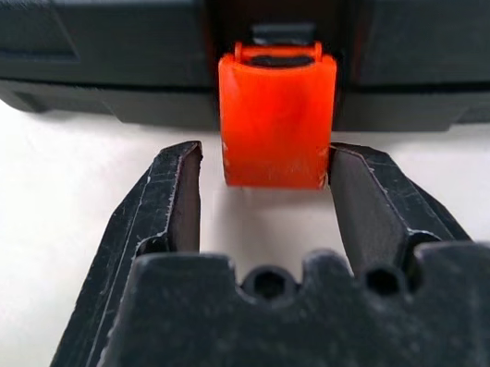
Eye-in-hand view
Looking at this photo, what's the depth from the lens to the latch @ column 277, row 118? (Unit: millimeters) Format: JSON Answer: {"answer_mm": 92}
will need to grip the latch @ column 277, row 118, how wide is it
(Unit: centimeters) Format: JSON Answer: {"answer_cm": 2.8}
